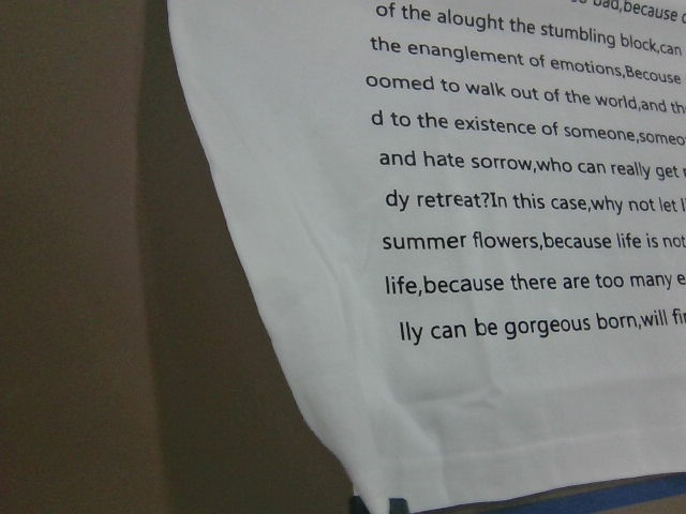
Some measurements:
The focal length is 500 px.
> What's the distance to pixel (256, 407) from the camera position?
21.4 cm
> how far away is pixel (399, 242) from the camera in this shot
24.8 cm
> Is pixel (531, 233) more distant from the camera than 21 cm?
yep
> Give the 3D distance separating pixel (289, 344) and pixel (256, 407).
3.4 cm
